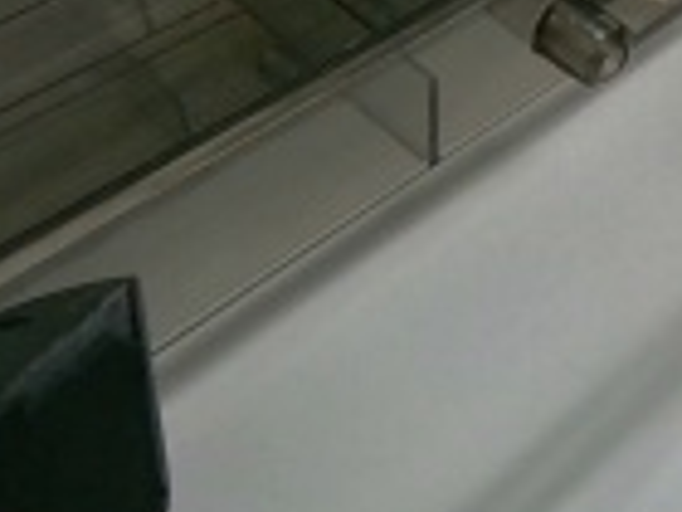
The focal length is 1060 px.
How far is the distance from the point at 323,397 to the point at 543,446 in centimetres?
4.3

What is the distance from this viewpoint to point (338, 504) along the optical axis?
0.636 ft

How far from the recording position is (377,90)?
0.450 ft

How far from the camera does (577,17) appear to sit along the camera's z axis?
14.5 cm

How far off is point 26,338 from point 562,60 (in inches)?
3.72

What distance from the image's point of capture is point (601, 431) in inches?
7.70

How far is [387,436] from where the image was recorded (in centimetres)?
20.1

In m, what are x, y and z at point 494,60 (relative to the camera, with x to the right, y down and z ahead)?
(0.022, -0.027, 0.147)

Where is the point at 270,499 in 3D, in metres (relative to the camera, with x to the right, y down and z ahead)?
(-0.011, 0.043, 0.196)

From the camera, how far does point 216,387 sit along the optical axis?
0.213 m

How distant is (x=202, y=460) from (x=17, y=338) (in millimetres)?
128

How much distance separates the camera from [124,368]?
0.083 meters

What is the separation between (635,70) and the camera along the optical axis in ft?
0.851

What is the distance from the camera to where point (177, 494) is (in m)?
0.197

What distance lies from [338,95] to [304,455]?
88mm

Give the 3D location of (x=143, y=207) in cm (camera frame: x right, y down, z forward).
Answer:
(-1.8, -0.5, 10.6)
